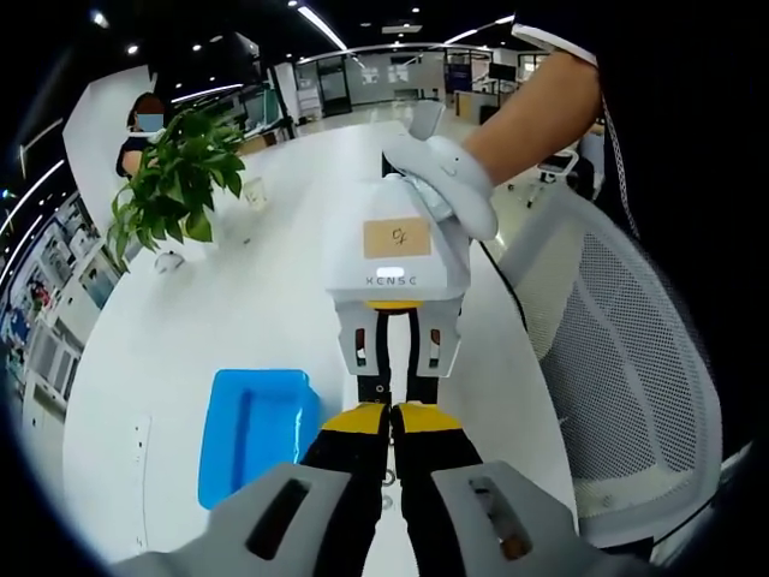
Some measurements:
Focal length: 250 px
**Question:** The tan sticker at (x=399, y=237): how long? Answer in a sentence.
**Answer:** I make the tan sticker at (x=399, y=237) about 2.5 centimeters.

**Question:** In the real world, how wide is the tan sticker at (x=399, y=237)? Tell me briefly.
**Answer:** Just about 1.5 centimeters.

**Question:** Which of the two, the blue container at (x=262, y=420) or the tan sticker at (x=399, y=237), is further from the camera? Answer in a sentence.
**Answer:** That's the blue container.

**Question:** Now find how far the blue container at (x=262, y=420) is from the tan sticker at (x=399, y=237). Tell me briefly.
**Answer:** Around 27.0 centimeters, point to point.

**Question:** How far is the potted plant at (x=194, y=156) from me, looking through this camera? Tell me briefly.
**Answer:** Approximately 32.5 centimeters.

